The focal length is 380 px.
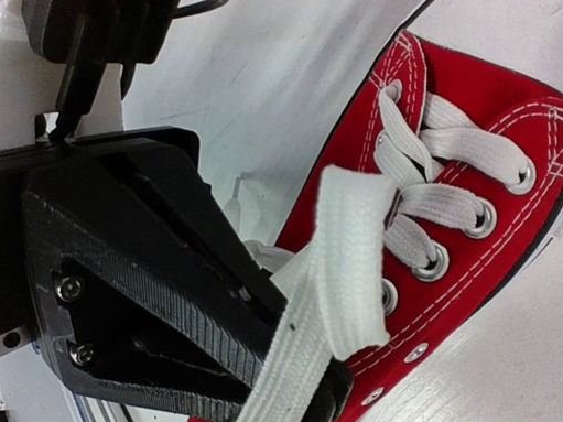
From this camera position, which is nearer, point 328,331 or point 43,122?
point 328,331

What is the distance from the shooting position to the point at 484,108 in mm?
93

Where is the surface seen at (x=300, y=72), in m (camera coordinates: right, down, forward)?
(0.010, -0.073, 0.192)

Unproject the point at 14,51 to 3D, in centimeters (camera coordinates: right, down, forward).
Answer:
(-7.0, -4.3, 7.7)

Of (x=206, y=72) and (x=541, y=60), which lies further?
(x=206, y=72)

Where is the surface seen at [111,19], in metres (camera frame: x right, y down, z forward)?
(-0.038, -0.044, 0.073)

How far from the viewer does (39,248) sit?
72mm

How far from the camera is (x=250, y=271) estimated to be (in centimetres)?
7.8

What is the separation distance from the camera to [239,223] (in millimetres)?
205

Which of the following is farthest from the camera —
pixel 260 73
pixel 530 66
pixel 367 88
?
pixel 260 73

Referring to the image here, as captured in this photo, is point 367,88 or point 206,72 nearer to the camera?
point 367,88

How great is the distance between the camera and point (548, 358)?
10.3cm

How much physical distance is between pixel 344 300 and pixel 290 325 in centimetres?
1.0

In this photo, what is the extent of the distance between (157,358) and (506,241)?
0.303ft

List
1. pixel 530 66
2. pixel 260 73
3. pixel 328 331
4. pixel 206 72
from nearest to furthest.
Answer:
pixel 328 331 < pixel 530 66 < pixel 260 73 < pixel 206 72

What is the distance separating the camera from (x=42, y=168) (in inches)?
2.89

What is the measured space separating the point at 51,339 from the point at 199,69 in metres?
0.213

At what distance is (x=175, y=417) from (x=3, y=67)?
0.228 m

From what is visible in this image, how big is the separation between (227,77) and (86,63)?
0.160 m

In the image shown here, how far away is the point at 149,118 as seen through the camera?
0.939 ft

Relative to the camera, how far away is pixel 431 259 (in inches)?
3.39

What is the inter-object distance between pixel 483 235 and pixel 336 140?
0.228 ft

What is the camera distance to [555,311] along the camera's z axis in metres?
0.104
